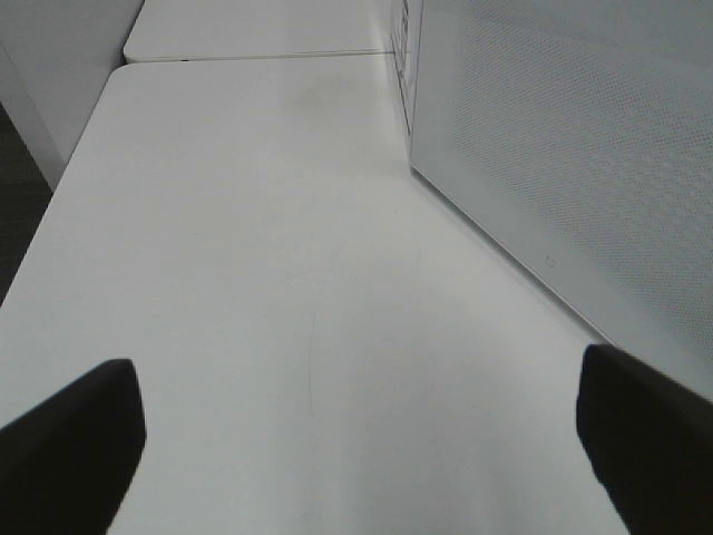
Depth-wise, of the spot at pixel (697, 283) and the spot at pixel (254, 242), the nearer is the spot at pixel (697, 283).
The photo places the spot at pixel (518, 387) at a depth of 15.2 in.
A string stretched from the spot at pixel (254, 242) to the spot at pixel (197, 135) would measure 6.9 in.
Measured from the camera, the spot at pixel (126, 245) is 19.2 in away.
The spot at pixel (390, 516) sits 13.0 in from the camera.
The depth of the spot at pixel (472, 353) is 15.9 in.
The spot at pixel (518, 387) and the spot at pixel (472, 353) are 1.5 in apart.
